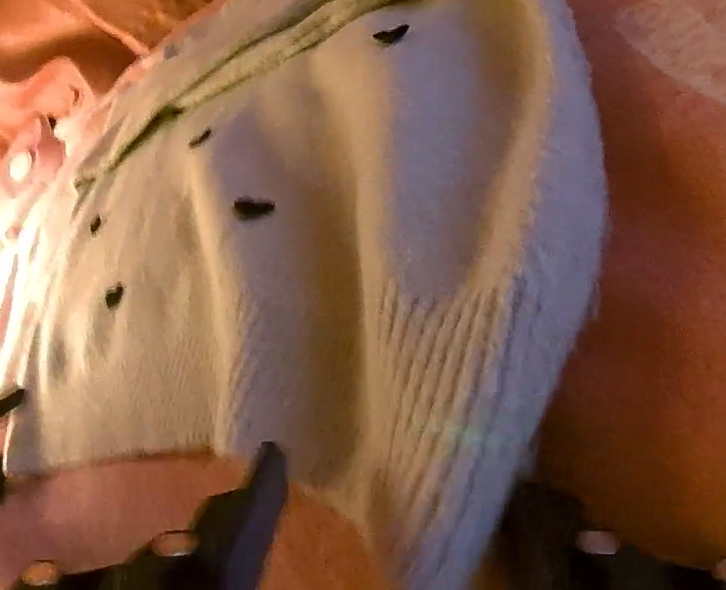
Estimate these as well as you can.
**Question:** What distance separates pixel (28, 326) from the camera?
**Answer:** 14.8 inches

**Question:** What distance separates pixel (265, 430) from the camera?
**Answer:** 5.5 inches

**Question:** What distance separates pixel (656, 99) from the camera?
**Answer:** 5.1 inches

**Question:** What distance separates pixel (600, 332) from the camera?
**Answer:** 4.4 inches

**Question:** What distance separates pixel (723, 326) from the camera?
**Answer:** 3.6 inches

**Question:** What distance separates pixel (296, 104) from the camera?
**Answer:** 8.8 inches

